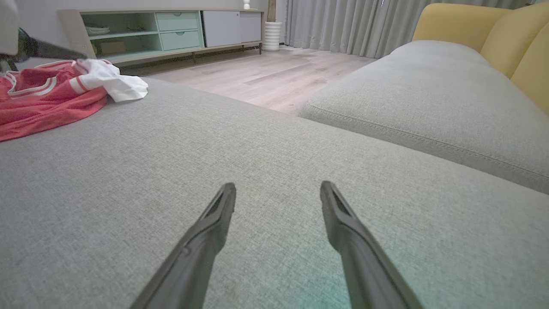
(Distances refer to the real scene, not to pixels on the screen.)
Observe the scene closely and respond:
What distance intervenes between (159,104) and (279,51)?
3206mm

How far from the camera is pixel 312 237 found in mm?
136

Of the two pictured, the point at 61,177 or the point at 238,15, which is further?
the point at 238,15

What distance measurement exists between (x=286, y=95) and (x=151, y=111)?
4.506ft

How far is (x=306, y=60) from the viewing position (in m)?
2.634

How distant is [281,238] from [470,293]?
0.363 ft

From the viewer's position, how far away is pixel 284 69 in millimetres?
2214

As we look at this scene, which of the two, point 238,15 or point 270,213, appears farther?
point 238,15

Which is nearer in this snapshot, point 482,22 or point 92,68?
point 92,68

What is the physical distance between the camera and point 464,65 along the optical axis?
0.835 meters

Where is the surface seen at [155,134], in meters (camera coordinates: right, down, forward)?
(-0.135, -0.042, 0.237)

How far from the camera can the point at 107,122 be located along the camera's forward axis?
261mm

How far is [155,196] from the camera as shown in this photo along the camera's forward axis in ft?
0.526

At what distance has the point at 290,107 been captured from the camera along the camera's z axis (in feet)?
4.573

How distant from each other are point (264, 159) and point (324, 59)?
2.978 meters

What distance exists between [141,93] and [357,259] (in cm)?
40.2

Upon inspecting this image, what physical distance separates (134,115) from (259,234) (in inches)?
10.15

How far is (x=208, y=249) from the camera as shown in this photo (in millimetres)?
77

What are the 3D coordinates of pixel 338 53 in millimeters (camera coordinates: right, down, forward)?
(975, -1825, 3212)

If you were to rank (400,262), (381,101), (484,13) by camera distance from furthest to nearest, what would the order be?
(484,13) → (381,101) → (400,262)

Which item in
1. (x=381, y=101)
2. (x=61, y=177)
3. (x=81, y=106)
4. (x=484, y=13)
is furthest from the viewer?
(x=484, y=13)

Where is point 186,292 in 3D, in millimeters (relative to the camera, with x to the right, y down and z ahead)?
(-26, 35, 61)

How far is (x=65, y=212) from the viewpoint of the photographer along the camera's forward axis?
0.148m
